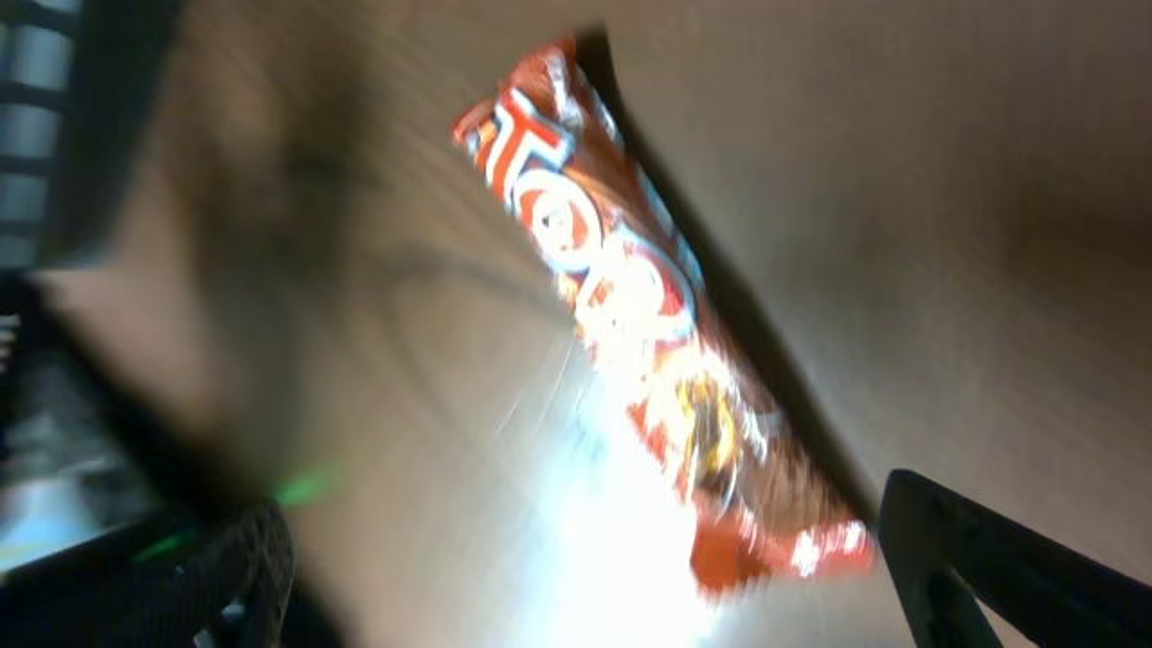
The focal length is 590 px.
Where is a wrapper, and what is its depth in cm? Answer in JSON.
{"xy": [537, 135], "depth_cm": 16.8}
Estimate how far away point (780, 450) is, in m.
0.161
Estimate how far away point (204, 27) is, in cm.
27.4
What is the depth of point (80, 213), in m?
0.309
